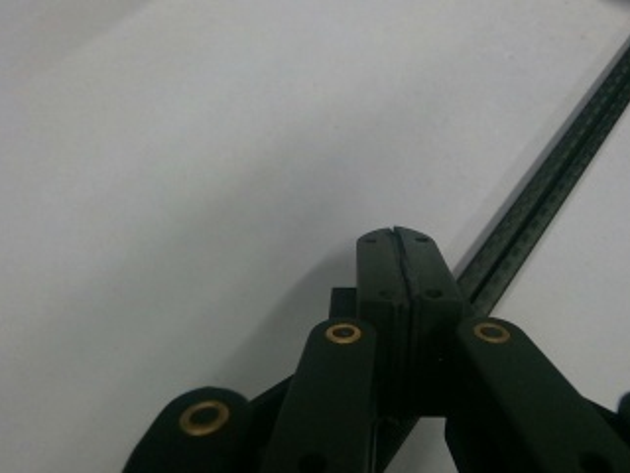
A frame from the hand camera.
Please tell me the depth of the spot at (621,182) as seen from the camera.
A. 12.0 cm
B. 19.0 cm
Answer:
A
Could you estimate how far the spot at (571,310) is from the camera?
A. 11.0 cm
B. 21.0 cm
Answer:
A
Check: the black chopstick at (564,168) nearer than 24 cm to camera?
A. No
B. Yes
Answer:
B
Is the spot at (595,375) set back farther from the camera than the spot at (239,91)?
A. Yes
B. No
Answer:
B
